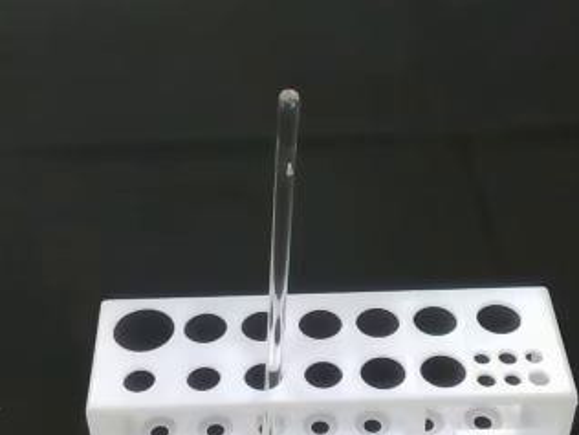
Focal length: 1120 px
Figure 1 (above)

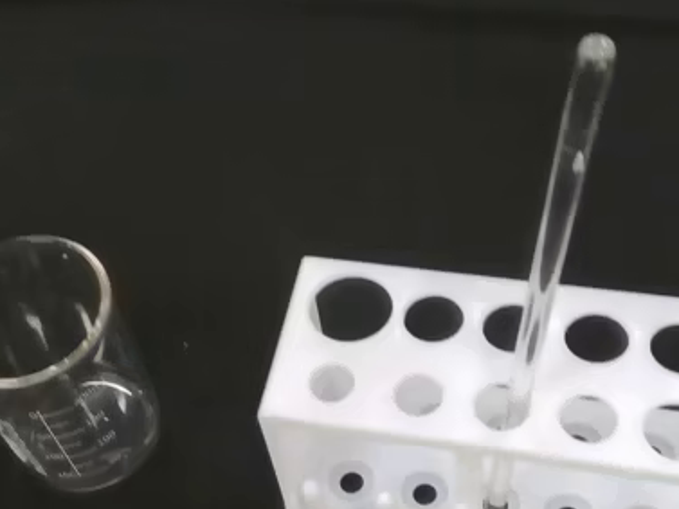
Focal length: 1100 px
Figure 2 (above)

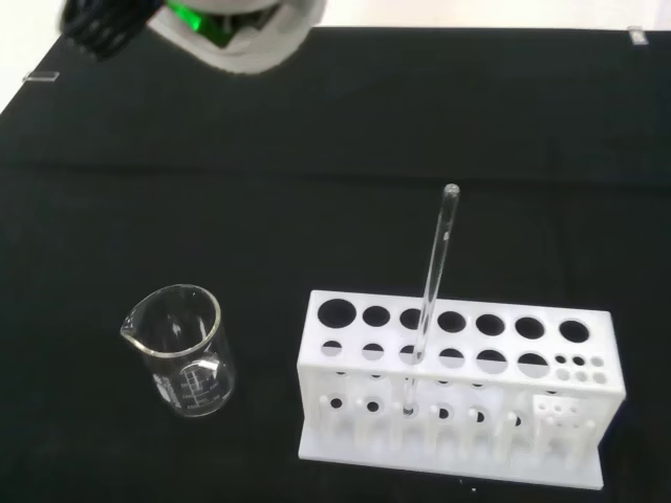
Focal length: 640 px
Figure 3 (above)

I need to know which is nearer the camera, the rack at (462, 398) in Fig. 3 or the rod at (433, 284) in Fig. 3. the rod
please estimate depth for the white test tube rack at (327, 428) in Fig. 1 52.7 centimeters
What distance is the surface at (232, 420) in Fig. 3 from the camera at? 53.3 centimeters
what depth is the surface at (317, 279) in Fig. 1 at 70.6 centimeters
